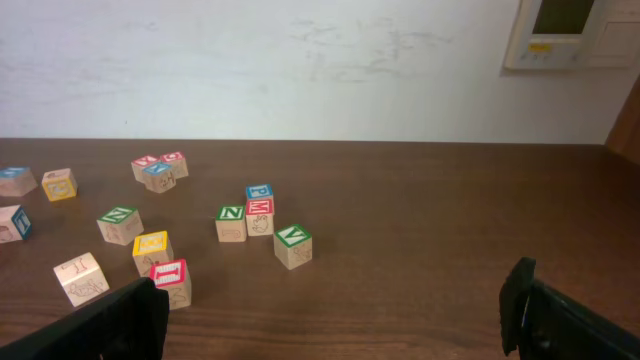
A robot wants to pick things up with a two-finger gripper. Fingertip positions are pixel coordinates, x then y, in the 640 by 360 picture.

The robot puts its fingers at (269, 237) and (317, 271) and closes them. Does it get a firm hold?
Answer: Yes

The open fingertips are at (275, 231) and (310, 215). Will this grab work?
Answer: No

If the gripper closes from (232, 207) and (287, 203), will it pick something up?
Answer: Yes

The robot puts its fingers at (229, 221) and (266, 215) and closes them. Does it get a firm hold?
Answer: No

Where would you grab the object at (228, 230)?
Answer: [[212, 223], [282, 213]]

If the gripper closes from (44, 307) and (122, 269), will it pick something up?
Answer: Yes

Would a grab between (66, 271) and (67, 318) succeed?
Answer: Yes

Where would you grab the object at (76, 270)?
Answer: [[42, 322], [115, 256]]

